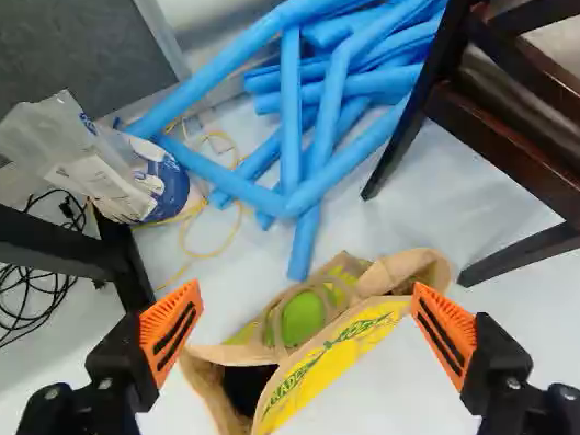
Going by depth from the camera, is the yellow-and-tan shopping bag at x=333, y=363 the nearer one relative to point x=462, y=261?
yes
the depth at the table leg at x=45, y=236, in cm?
50.3cm or so.
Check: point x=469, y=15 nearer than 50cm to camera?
yes
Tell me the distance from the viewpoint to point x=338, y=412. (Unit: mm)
Close to 599mm.
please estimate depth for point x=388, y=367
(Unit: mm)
It's about 621mm away.
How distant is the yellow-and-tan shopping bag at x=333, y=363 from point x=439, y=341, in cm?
Around 44.4cm, point to point.
